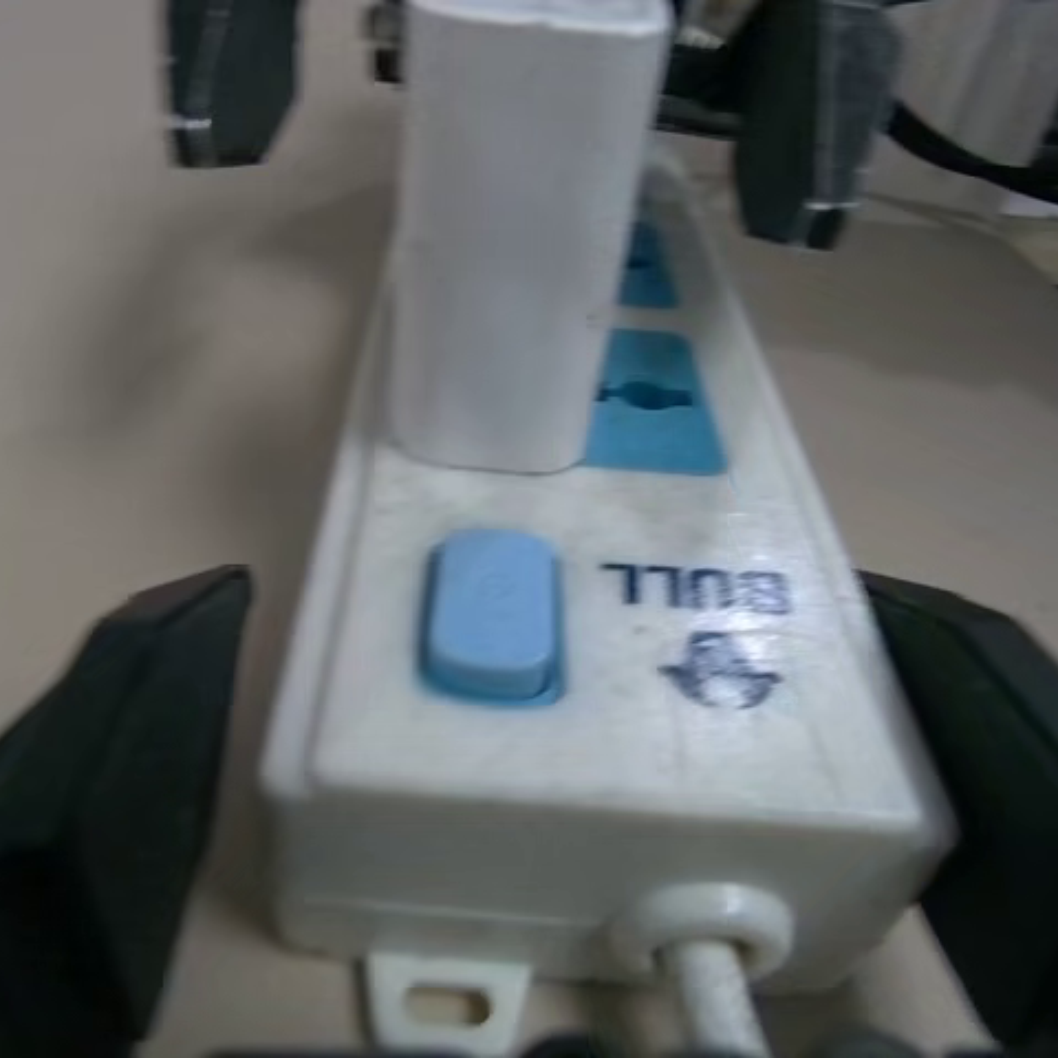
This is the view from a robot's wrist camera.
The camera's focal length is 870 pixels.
Operator: Width of the pale blue switch at (492, 594) please. [millimetres] Digits only.
Robot: 13
Operator: Depth reading at the pale blue switch at (492, 594)? [millimetres] Digits only.
Robot: 85
